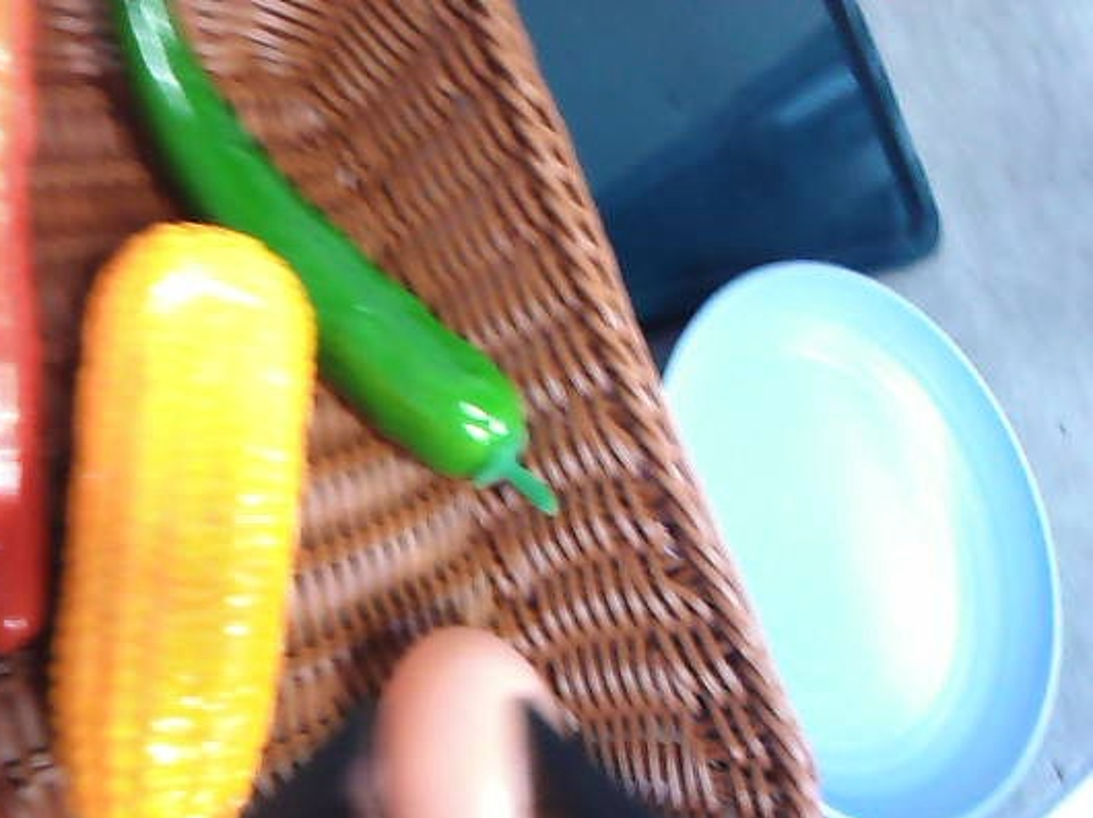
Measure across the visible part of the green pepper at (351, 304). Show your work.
Real size ≈ 14.5 cm
Edges: (121, 47), (524, 498)
Size in the image = √((524 − 121)² + (498 − 47)²) = 605 px
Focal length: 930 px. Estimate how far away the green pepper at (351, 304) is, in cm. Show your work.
Distance = focal length × real size ÷ size in the image = 930 × 14.5 ÷ 605 = 22.3 cm
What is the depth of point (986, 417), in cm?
40.4
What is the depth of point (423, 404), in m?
0.23
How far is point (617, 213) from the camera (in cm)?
33.0
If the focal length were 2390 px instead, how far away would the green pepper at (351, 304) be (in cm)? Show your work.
Distance = focal length × real size ÷ size in the image = 2390 × 14.5 ÷ 605 = 57.3 cm
